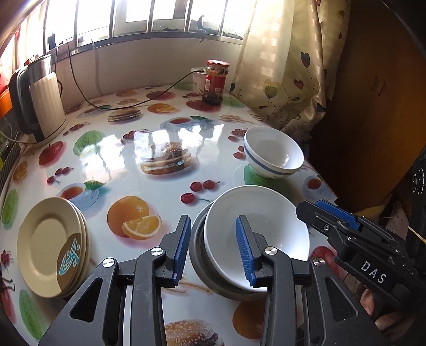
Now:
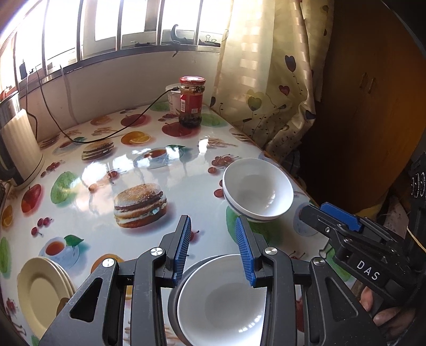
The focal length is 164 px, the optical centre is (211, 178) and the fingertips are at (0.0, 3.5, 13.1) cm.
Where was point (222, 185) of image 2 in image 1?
[243, 145]
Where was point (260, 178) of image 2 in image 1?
[275, 144]
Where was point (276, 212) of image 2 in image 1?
[290, 168]
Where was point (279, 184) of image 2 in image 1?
[292, 151]
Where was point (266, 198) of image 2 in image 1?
[280, 160]
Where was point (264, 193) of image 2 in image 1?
[279, 156]
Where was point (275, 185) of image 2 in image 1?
[288, 151]
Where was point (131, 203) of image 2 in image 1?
[157, 155]
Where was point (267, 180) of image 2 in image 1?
[282, 146]
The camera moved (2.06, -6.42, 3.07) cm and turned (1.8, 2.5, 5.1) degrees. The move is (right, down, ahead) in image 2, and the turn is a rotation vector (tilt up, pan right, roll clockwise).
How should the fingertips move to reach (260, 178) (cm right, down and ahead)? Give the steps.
In image 1: (275, 144)
Lens distortion: too large to triangulate
Estimated depth ~ 26.3 cm
Right of the camera ~ 8.0 cm
Down from the camera ~ 0.1 cm
From the fingertips = (right, down, depth) - fingertips = (8.0, 0.1, 26.3) - (0.0, 3.5, 13.1) = (8.0, -3.4, 13.2) cm
Between the fingers? no
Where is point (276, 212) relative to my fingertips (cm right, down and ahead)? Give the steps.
In image 1: (290, 168)
Lens distortion: too large to triangulate
Estimated depth ~ 21.8 cm
Right of the camera ~ 9.3 cm
Down from the camera ~ 4.9 cm
From the fingertips = (right, down, depth) - fingertips = (9.3, 4.9, 21.8) - (0.0, 3.5, 13.1) = (9.3, 1.4, 8.7) cm
Between the fingers? no
